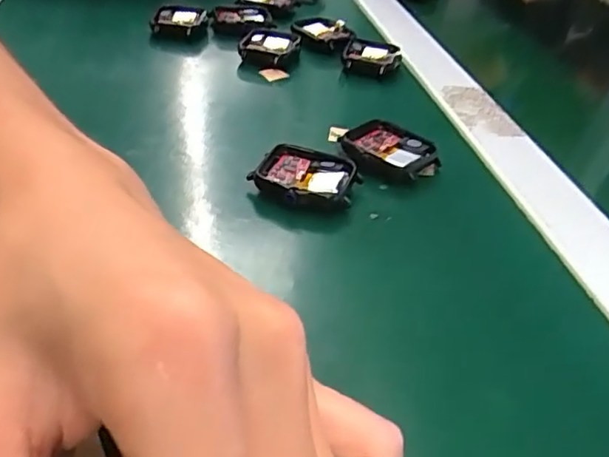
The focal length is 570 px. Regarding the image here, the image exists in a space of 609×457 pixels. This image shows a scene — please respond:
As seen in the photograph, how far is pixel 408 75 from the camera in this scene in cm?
38.3

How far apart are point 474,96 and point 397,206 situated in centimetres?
14.6

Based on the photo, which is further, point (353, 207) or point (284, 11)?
point (284, 11)

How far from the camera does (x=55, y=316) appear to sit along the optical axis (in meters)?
0.114

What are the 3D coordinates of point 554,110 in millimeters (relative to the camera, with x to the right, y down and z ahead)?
(669, -316, 1558)

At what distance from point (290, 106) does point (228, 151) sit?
0.199ft

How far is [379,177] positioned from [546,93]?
1.440 metres

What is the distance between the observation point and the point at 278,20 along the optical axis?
44.1 centimetres

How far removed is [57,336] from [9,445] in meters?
0.023

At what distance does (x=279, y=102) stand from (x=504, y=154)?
145 millimetres

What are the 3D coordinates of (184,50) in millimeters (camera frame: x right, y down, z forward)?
(-83, -122, 390)

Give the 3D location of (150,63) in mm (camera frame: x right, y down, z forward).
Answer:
(-101, -108, 370)

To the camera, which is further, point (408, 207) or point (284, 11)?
point (284, 11)

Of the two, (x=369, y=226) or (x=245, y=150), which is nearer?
(x=369, y=226)

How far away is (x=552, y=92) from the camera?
1528mm

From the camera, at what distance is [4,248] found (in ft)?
0.437

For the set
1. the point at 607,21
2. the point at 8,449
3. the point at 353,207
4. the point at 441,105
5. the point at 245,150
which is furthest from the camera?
the point at 607,21

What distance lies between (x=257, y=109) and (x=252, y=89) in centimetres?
1.9

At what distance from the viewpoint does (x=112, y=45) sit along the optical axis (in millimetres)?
387

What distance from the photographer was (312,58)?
0.406 m

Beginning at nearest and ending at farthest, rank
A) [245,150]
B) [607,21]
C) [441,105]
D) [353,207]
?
[353,207] < [441,105] < [245,150] < [607,21]

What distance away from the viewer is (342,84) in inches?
15.32

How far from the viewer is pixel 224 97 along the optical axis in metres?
0.373
